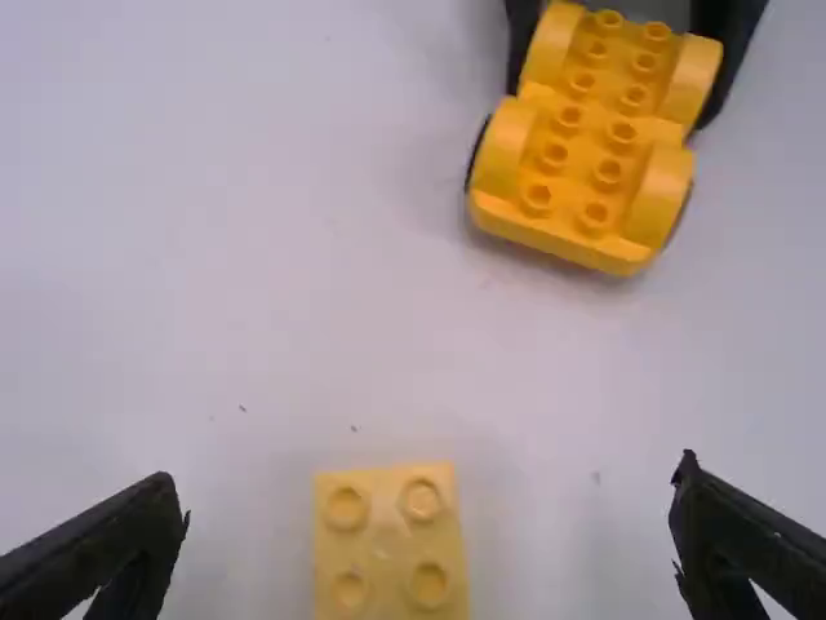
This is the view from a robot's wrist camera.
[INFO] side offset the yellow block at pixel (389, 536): Left: 0.8 centimeters
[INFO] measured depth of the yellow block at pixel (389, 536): 10.5 centimeters
